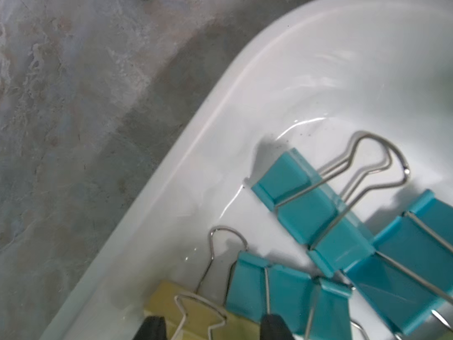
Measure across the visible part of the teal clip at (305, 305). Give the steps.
Real size ≈ 5.3 cm
Endpoints: (231, 280), (350, 320)
Size in pixels = sqrt((350 - 231)^2 + (320 - 280)^2) = 126 px
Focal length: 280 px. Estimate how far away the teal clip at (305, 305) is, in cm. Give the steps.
Depth = focal length * real size / size in pixels = 280 * 5.3 / 126 = 11.8 cm
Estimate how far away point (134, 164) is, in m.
0.16
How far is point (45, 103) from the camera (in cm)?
17.0
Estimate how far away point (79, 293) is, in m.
0.08
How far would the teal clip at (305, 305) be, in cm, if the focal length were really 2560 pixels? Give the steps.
Depth = focal length * real size / size in pixels = 2560 * 5.3 / 126 = 107.7 cm
